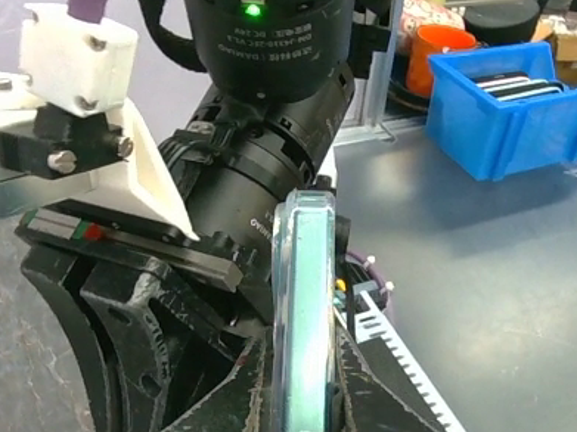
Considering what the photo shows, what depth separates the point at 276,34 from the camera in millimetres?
176

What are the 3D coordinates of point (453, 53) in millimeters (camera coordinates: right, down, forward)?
(218, -212, 772)

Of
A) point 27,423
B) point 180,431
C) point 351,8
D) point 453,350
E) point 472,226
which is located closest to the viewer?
point 180,431

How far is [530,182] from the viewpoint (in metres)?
0.756

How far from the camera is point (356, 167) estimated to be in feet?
2.501

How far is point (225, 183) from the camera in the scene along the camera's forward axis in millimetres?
208

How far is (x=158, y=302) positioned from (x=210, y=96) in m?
0.096

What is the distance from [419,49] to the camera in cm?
84.1

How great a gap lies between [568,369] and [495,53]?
1.513ft

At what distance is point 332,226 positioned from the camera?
0.119m

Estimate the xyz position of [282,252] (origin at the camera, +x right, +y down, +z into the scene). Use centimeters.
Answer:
(-0.1, 0.8, 11.7)

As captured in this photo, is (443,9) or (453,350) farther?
(443,9)

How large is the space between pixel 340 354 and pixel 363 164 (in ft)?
2.178

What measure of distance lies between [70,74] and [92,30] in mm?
11

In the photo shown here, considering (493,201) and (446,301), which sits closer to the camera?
(446,301)

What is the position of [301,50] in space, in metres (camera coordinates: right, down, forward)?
(0.004, -0.051, 0.184)

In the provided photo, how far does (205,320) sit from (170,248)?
30mm

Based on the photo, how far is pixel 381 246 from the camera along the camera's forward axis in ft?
2.095

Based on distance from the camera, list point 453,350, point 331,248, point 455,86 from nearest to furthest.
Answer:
point 331,248 < point 453,350 < point 455,86

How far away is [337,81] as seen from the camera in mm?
241

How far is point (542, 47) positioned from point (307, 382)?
0.860 meters

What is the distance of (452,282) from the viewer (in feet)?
1.966

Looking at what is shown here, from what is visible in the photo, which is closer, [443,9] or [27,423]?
[27,423]
